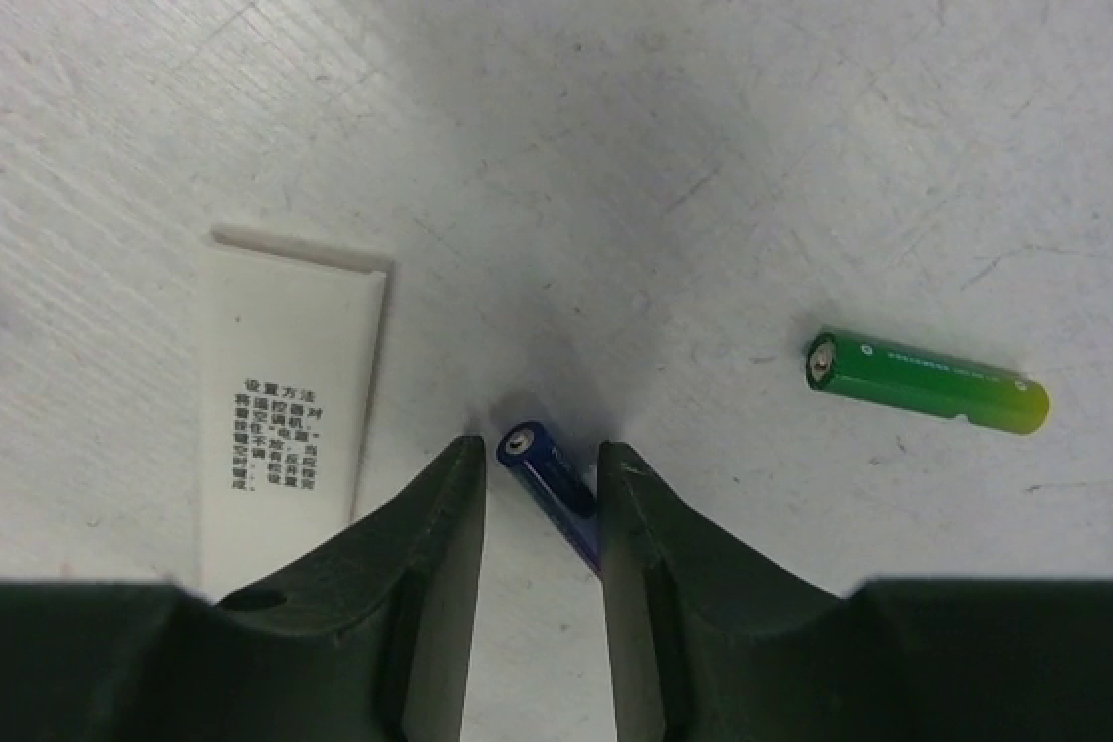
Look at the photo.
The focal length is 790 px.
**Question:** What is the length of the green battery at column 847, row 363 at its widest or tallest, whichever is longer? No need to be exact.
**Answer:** 4 cm

